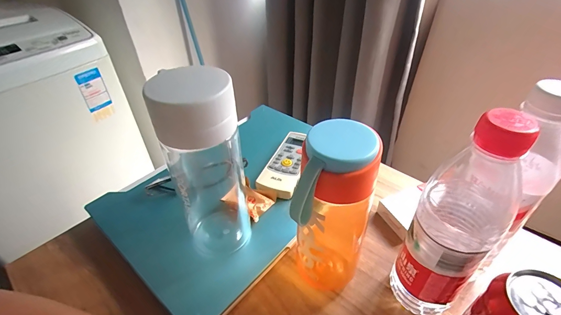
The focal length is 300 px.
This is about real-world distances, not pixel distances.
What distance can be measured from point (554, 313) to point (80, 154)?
110.3cm

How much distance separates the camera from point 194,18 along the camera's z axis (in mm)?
1065

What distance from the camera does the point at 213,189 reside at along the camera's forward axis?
428mm

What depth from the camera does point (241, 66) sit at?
1.33 m

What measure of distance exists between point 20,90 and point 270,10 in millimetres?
851

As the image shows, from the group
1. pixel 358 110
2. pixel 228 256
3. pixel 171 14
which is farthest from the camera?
pixel 358 110

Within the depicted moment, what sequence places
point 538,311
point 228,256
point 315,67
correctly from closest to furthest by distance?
1. point 538,311
2. point 228,256
3. point 315,67

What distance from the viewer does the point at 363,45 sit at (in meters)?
0.99

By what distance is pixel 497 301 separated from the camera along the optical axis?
22.4cm

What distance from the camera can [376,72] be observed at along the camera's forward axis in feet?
3.33

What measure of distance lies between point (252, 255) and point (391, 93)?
90.4cm

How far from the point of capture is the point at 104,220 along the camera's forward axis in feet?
1.26

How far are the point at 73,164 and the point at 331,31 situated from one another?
40.15 inches

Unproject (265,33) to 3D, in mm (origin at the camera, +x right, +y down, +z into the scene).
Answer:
(-65, -539, 1286)

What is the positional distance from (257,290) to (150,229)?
155 mm

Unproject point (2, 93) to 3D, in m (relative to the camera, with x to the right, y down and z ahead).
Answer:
(-0.631, -0.145, 0.672)

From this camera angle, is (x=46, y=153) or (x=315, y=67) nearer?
(x=46, y=153)

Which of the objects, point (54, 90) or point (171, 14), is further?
point (171, 14)

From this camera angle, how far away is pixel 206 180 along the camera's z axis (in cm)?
43.2

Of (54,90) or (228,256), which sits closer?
(228,256)

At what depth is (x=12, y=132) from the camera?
0.75 meters

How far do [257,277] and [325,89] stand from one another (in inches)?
43.68

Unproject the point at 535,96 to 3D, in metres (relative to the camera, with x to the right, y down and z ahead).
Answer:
(0.189, -0.046, 0.219)
